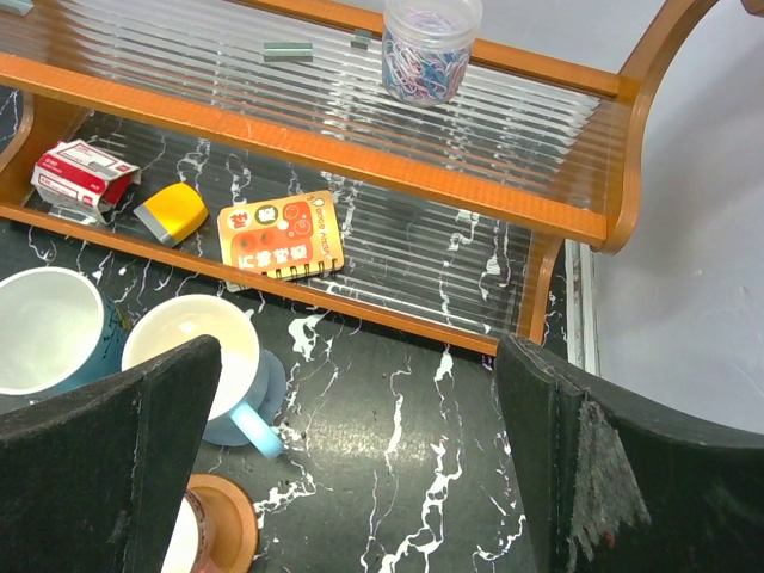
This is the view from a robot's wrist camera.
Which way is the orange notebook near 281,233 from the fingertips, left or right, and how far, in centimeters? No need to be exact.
left 8 cm
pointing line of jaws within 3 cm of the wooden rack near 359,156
nope
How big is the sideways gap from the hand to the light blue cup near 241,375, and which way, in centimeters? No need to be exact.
left 8 cm
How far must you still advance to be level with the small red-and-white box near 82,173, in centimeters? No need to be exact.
~26 cm
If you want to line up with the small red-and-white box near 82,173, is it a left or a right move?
left
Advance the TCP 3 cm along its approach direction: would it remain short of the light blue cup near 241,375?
yep
